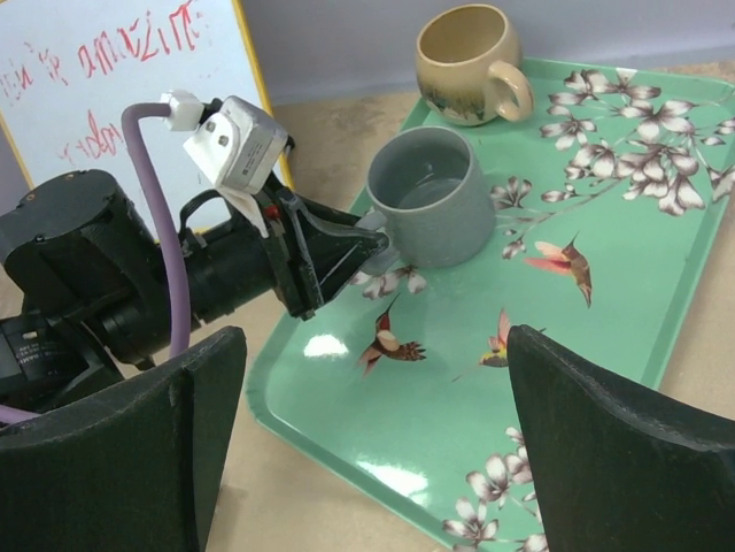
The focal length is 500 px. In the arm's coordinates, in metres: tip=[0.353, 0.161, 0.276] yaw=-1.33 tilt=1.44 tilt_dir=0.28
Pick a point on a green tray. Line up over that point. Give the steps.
Green tray: pixel (610, 173)
Going straight down, the gripper lands at: (499, 478)
Error right in the picture ≈ 0.129 m
Error up in the picture ≈ 0.246 m
Picture right, in the arm's axes = (cos(yaw), sin(yaw)) = (cos(-1.33), sin(-1.33)) = (0.238, -0.971)
Picture up, in the arm's axes = (-sin(yaw), cos(yaw)) = (0.971, 0.238)
Move = error right × picture right + error up × picture up = 0.129 × (0.238, -0.971) + 0.246 × (0.971, 0.238) = (0.270, -0.067) m
Target = tip + move = (0.353, 0.161) + (0.270, -0.067) = (0.623, 0.094) m
Distance to move = √(0.270² + (-0.067)²) = 0.278 m
Lined up to begin with (within 0.02 m)? 0.278 ≥ 0.02, so no
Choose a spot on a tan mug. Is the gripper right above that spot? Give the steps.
Tan mug: pixel (474, 86)
Going straight down, the gripper lands at: (499, 478)
Error right in the picture ≈ 0.028 m (measured in the arm's xy plane; from this camera angle, the point appears left of the landing spot)
Error up in the picture ≈ 0.321 m
Picture right, in the arm's axes = (cos(yaw), sin(yaw)) = (cos(-1.33), sin(-1.33)) = (0.238, -0.971)
Picture up, in the arm's axes = (-sin(yaw), cos(yaw)) = (0.971, 0.238)
Move = error right × picture right + error up × picture up = 0.028 × (0.238, -0.971) + 0.321 × (0.971, 0.238) = (0.318, 0.049) m
Target = tip + move = (0.353, 0.161) + (0.318, 0.049) = (0.671, 0.210) m
Distance to move = √(0.318² + 0.049²) = 0.322 m
Lined up (within 0.02 m)? 0.322 ≥ 0.02, so no
